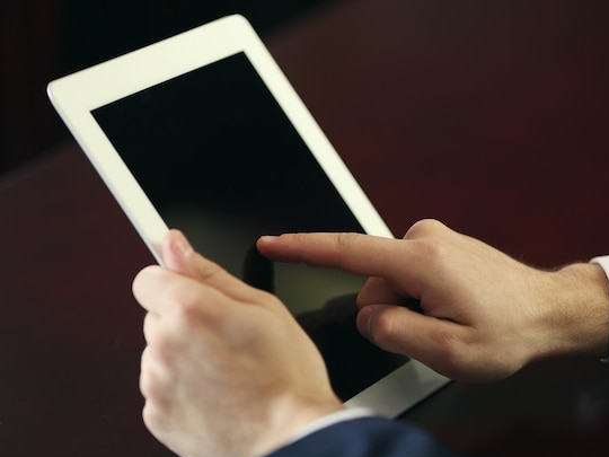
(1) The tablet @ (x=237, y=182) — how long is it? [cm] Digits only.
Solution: 24.1
